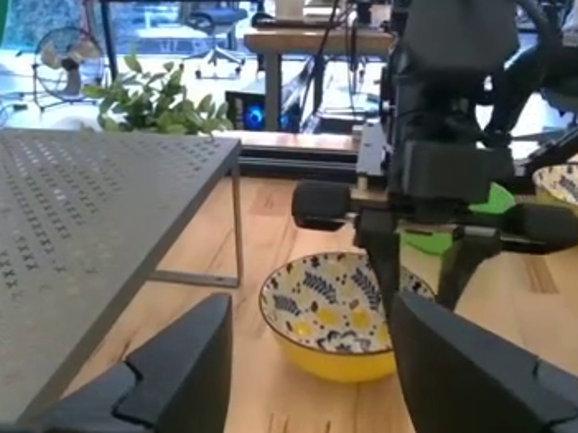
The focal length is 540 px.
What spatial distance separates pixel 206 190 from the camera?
0.353 meters

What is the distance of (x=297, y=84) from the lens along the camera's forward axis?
2.579 metres

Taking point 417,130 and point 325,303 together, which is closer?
point 417,130

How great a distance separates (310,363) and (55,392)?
0.188m

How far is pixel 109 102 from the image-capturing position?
22.89 inches

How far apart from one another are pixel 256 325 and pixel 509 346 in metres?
0.360

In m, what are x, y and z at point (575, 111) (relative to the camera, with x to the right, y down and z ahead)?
(1.299, -0.478, 2.471)

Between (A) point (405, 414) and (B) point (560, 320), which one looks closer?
(A) point (405, 414)

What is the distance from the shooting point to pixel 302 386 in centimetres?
37.1

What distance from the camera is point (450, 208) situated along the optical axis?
35.3cm

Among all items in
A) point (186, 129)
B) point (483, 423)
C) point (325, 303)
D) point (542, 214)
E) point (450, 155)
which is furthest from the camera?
point (186, 129)

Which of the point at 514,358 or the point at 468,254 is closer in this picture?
the point at 514,358

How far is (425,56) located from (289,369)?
0.229 m

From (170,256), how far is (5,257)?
26.7 centimetres

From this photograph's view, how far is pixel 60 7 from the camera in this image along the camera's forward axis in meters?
4.089

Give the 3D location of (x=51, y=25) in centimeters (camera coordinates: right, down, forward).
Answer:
(-187.4, -150.8, 414.3)

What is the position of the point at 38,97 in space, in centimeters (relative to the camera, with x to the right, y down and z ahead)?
(-183.2, -86.7, 383.0)

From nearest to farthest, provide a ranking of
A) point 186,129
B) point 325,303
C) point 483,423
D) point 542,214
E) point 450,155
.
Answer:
point 483,423 < point 450,155 < point 542,214 < point 325,303 < point 186,129

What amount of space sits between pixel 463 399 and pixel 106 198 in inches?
11.38

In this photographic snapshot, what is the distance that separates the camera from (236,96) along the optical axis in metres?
2.599

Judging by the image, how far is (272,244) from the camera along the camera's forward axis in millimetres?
550

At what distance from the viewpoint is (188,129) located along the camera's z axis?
23.14 inches

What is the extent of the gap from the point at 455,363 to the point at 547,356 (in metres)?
0.370
